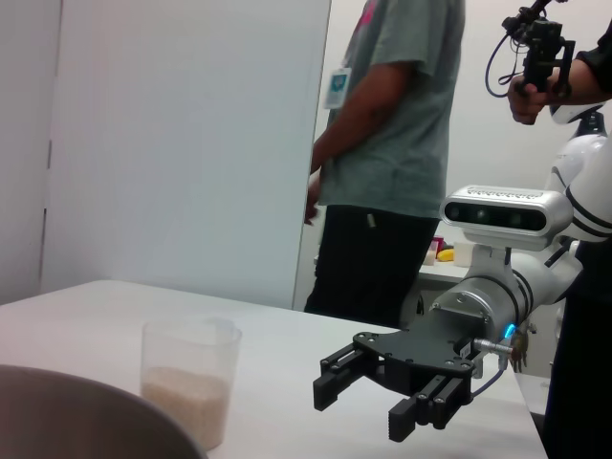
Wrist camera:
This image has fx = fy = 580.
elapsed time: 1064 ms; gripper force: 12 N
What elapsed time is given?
1064 ms
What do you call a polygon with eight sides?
A polygon with eight sides is called an octagon.
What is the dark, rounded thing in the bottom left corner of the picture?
The rim of a dark, rounded object
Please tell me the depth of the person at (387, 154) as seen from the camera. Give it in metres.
approx. 1.005 m
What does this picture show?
A robot arm with a black gripper and a mounted camera reaches over a white table holding a clear container, with people standing behind it.
